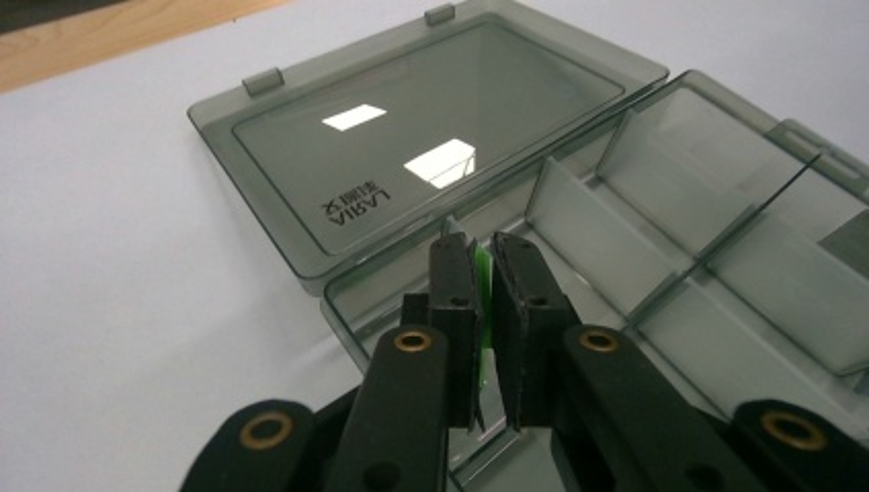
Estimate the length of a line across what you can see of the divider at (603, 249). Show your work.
Real span ~ 5.6 cm
Opposite edges: (539, 195), (652, 290)
Span in the image = sqrt((652 - 539)**2 + (290 - 195)**2) = 148 px
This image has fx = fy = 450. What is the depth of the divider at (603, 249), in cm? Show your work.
Depth = focal length * real span / span in the image = 450 * 5.6 / 148 = 17.0 cm
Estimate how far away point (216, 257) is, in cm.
18.5
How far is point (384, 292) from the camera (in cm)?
17.3
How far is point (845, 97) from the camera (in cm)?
26.3
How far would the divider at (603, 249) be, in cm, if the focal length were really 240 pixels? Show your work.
Depth = focal length * real span / span in the image = 240 * 5.6 / 148 = 9.1 cm
